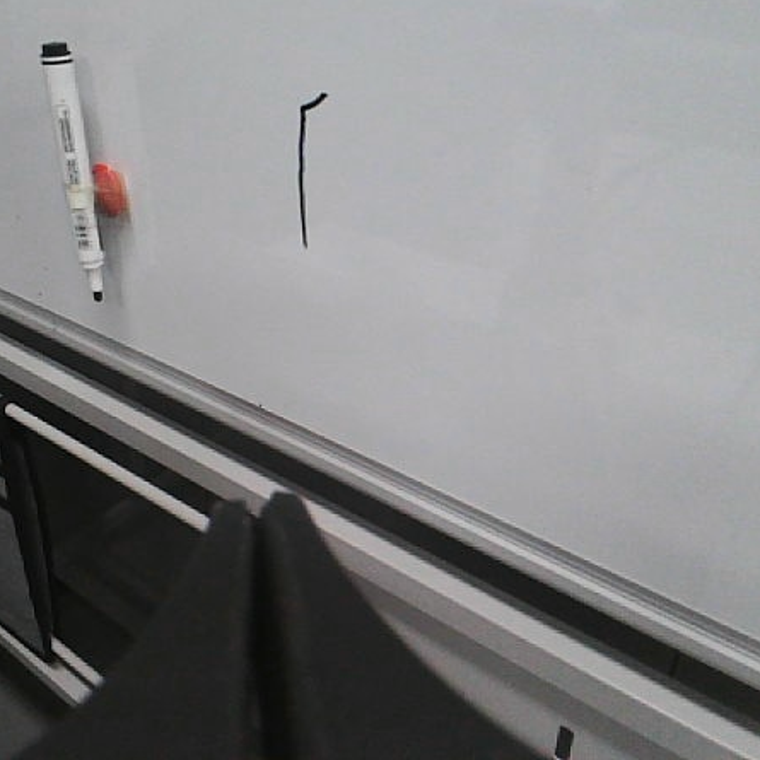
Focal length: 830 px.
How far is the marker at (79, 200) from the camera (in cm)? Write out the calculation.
True size ≈ 13.5 cm
Edge pixels: (54, 43), (96, 299)
Size in the image = √((96 − 54)² + (299 − 43)²) = 259 px
Depth = focal length × true size ÷ size in the image = 830 × 13.5 ÷ 259 = 43.3 cm
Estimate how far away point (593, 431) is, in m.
0.313
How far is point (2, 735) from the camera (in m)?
1.210
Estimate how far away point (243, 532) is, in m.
0.100
